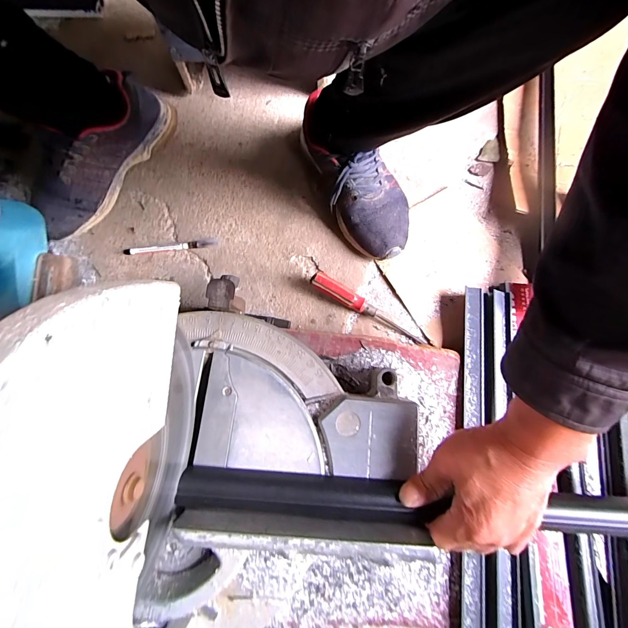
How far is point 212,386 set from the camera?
384 millimetres

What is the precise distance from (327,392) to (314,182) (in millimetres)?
351

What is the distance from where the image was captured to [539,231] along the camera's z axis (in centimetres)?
46.0

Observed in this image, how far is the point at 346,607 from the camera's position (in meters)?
0.403

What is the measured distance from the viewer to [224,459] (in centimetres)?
36.9

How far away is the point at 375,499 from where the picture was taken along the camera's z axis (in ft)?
1.118

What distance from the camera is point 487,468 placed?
28.1 centimetres

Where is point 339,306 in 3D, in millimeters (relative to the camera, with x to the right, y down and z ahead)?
(40, -13, 498)

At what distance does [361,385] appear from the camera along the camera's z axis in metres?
0.440

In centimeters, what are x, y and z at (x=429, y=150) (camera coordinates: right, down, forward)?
(20.6, -29.0, 55.0)

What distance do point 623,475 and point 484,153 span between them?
19.87 inches

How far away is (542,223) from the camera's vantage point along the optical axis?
45.6cm

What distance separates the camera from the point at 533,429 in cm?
25.7

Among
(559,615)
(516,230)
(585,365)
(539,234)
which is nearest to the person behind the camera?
(585,365)

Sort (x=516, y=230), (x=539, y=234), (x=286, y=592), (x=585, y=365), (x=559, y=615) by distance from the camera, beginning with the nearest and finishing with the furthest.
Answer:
(x=585, y=365) → (x=286, y=592) → (x=559, y=615) → (x=539, y=234) → (x=516, y=230)

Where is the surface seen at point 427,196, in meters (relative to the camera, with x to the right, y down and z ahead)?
(0.191, -0.198, 0.527)

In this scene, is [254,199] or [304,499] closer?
[304,499]

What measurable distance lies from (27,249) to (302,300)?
1.061 ft

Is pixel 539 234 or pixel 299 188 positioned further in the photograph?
pixel 299 188

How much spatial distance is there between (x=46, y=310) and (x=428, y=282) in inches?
17.94

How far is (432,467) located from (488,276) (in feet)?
1.026

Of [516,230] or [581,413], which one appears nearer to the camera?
[581,413]

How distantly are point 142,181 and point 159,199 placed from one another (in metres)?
0.047
